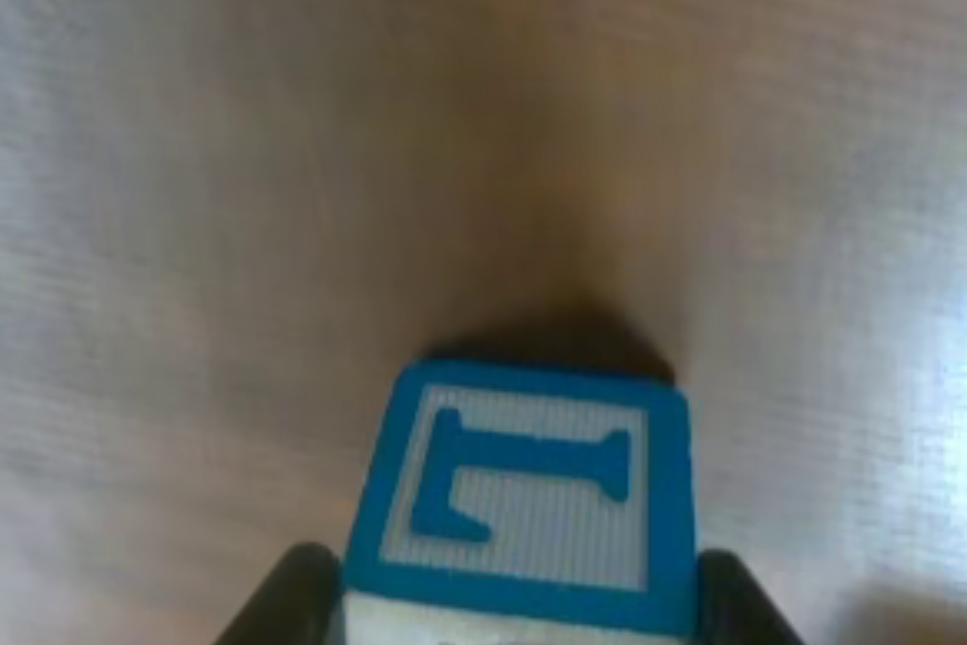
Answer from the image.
Before I do anything, I need to know how wide the blue-marked cube located at (530,507) is.
A. 8.8 cm
B. 2.8 cm
C. 15.6 cm
D. 5.0 cm
B. 2.8 cm
Please tell me the depth of the blue-marked cube located at (530,507) as seen from the camera.
A. 9.1 cm
B. 5.1 cm
A. 9.1 cm
